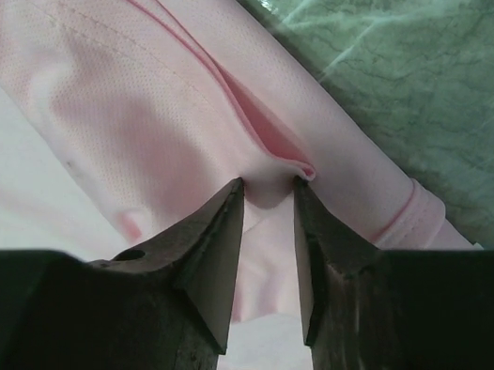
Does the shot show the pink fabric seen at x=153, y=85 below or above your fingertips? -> above
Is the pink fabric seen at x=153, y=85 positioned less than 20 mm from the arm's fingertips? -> nope
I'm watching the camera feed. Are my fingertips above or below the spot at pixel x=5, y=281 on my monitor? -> above
